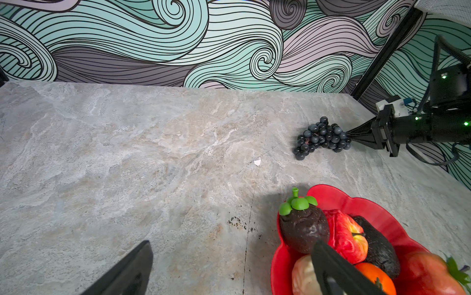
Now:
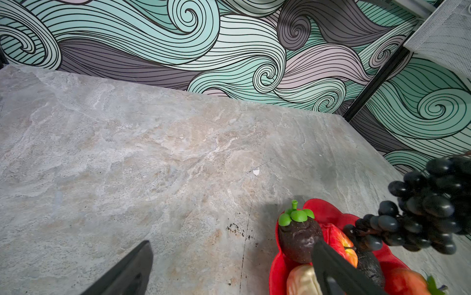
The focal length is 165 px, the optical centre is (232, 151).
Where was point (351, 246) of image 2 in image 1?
[360, 232]
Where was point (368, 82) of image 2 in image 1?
[377, 54]
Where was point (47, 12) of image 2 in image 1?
[36, 24]
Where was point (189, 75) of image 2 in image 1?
[183, 70]
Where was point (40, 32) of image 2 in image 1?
[32, 45]
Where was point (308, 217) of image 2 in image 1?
[310, 205]
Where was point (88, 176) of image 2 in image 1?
[87, 181]
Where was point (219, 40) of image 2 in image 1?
[210, 29]
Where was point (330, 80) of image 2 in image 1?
[334, 57]
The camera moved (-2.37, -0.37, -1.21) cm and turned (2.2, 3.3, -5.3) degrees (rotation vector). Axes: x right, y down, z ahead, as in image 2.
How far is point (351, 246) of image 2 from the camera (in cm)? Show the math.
Same point in image 1: (360, 232)
Lens distortion: small, but non-square pixels can throw off triangulation
Depth ≈ 24.3 cm
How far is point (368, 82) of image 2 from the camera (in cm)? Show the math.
Same point in image 1: (377, 54)
Lens distortion: small, but non-square pixels can throw off triangulation
Depth ≈ 71.6 cm
